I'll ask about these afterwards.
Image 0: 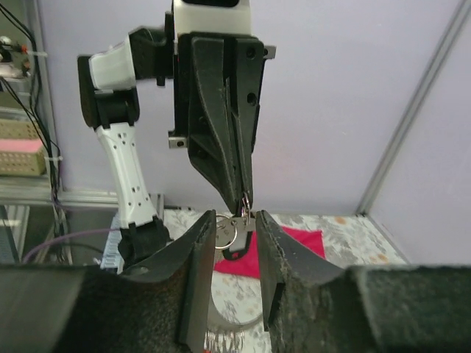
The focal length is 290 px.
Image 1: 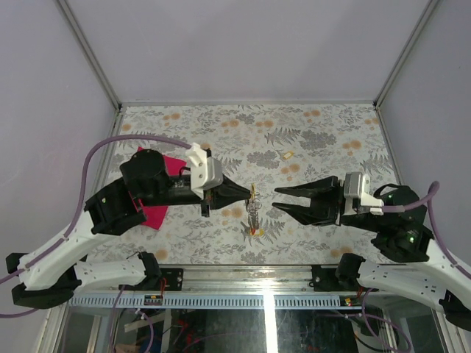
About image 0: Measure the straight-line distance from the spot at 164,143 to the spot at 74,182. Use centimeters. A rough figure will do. 29
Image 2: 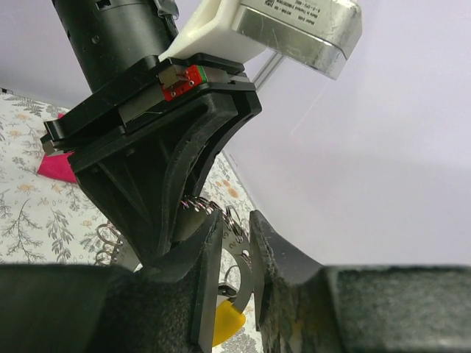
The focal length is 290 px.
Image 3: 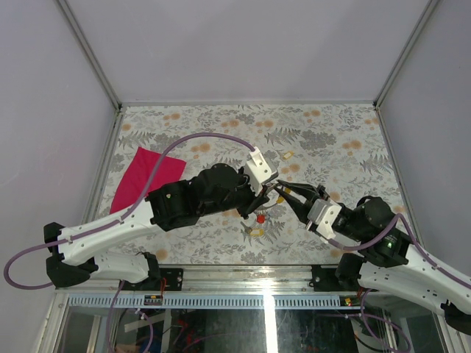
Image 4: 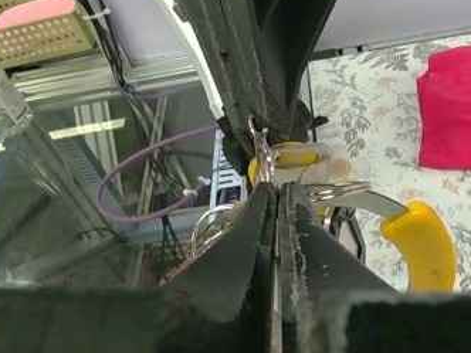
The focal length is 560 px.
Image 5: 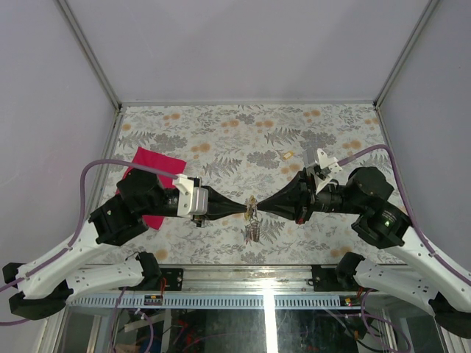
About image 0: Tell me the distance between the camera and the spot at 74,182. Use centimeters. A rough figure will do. 82
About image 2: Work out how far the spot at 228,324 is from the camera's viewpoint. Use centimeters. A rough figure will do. 16
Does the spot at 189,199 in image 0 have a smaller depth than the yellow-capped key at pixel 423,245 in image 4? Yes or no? no
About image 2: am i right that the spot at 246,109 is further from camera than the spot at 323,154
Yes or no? no
